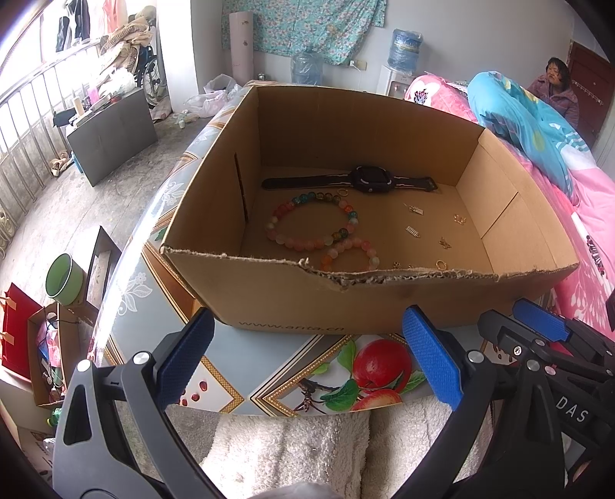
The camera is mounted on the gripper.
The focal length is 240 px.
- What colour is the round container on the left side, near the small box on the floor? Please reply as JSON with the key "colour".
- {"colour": "green"}
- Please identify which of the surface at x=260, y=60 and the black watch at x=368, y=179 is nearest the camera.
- The black watch at x=368, y=179
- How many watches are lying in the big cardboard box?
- There is one watch in the box.
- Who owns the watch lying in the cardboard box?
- Can't tell from the photo.
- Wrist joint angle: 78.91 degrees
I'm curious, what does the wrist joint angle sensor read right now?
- The wrist joint angle reads 78.91 degrees.
